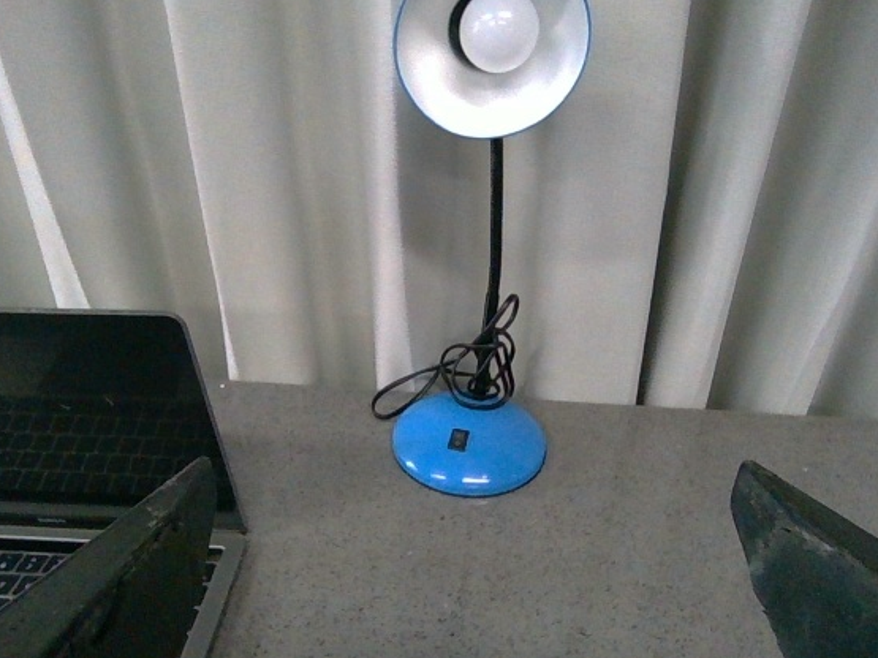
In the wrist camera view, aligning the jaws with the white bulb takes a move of 39 mm right and 40 mm up.
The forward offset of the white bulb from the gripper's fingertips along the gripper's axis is 337 mm.
